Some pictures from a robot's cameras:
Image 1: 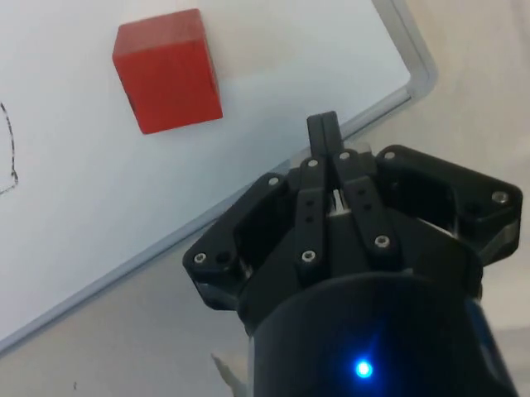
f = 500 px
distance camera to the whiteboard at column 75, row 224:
0.396 m
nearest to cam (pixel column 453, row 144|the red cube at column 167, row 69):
the red cube at column 167, row 69
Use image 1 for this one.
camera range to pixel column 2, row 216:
0.383 m
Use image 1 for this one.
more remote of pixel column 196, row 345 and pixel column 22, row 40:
pixel column 196, row 345
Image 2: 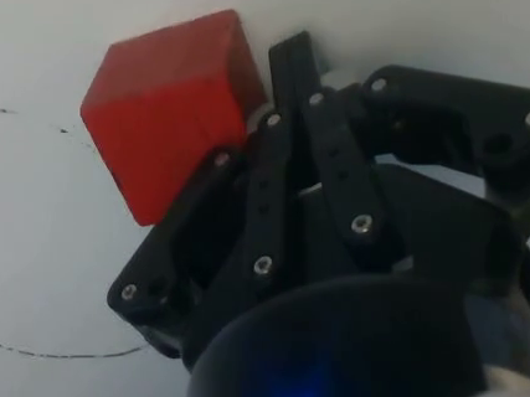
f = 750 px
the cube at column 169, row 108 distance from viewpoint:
0.224 m
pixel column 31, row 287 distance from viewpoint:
0.346 m
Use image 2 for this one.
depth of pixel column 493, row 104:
0.165 m
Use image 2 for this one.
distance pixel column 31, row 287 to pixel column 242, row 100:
0.168 m
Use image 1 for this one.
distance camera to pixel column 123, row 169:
0.369 m
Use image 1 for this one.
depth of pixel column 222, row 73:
0.331 m
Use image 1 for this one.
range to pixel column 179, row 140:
0.359 m
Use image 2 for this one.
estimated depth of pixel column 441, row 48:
0.265 m
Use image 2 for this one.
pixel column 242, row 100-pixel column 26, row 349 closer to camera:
pixel column 242, row 100
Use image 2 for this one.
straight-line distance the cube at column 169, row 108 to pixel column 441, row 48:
0.102 m
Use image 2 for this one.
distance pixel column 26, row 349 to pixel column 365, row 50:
0.225 m
